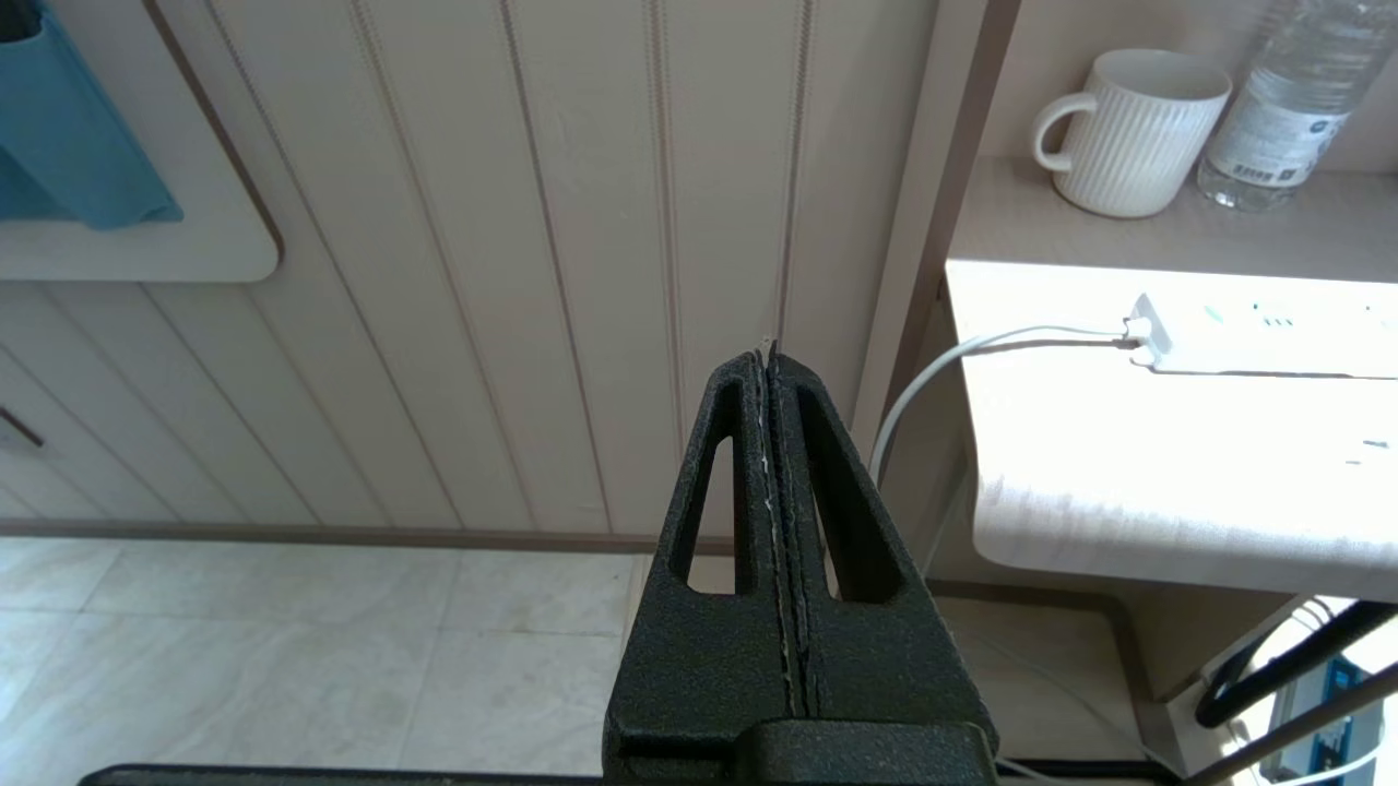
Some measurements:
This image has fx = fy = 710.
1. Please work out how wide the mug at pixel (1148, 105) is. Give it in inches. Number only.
3.9
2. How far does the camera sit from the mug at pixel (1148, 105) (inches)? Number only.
18.0
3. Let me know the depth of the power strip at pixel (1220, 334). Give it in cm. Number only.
40.4
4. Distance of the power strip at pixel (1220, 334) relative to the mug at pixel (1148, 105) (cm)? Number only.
16.5
